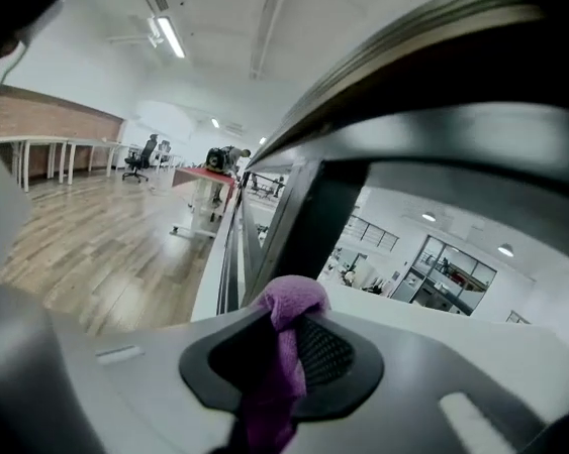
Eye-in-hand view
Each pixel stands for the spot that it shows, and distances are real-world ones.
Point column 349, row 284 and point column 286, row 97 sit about 864 cm from each other.
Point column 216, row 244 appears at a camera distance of 153 cm.
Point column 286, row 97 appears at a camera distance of 333 cm.
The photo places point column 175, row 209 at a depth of 223 cm.
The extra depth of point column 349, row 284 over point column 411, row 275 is 202 cm.
